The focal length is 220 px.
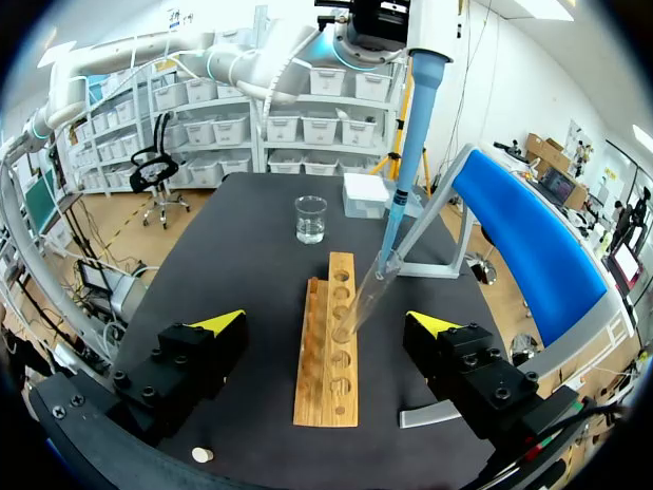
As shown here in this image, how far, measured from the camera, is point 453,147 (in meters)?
2.110

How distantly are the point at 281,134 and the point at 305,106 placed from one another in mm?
406

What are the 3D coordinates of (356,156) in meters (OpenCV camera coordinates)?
(0.289, -0.860, 2.048)

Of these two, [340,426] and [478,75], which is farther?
[478,75]

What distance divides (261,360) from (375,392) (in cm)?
16.6

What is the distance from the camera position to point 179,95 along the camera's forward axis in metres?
1.345

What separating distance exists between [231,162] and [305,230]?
179.7cm

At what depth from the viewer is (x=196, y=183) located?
191.8 cm

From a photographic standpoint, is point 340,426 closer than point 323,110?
Yes

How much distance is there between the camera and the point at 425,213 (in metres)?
0.340

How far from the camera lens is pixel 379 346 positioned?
309 millimetres

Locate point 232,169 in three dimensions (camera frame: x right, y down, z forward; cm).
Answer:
(-89.1, -70.7, 189.2)

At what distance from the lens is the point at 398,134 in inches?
60.09

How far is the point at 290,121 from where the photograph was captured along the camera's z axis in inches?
62.67

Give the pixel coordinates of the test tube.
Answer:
(367, 300)

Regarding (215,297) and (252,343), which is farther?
(215,297)

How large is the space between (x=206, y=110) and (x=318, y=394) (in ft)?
8.148

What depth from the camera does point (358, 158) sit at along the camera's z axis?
2.061 metres
